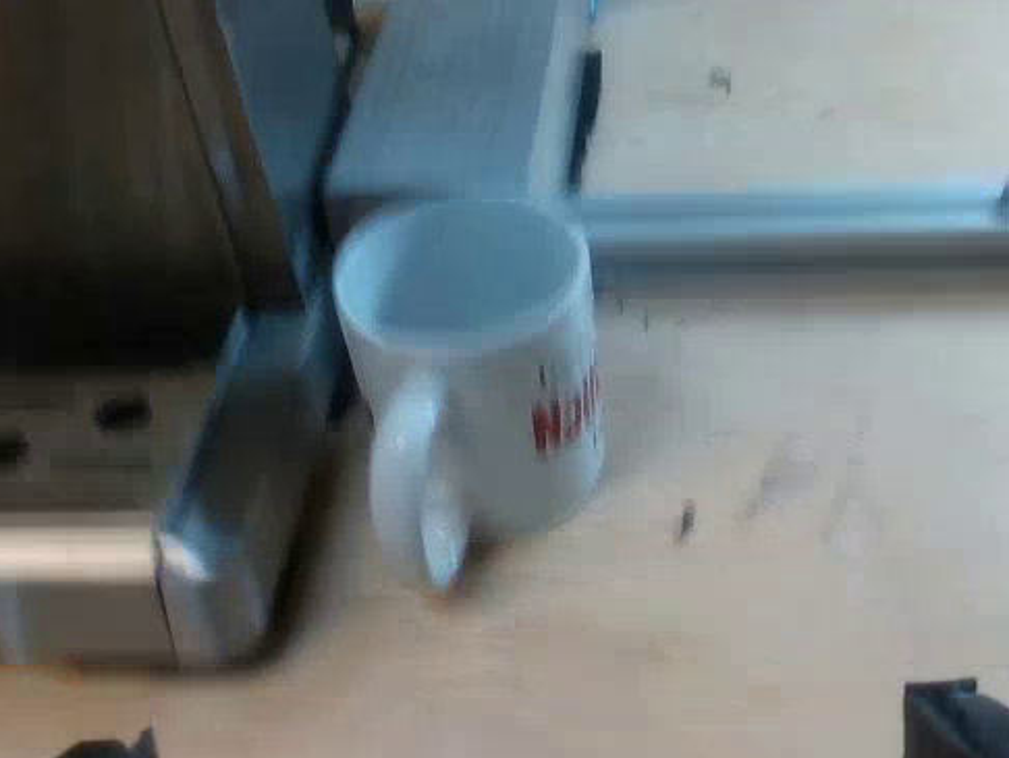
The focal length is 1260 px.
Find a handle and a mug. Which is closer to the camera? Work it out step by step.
Handle: pixel (420, 518), depth ≈ 37.8 cm
Mug: pixel (461, 295), depth ≈ 44.4 cm
Depths: 37.8 < 44.4
Closer: handle
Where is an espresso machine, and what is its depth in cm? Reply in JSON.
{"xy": [82, 362], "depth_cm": 44.9}
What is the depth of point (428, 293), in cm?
44.0
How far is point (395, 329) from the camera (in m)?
0.433
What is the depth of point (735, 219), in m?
0.519
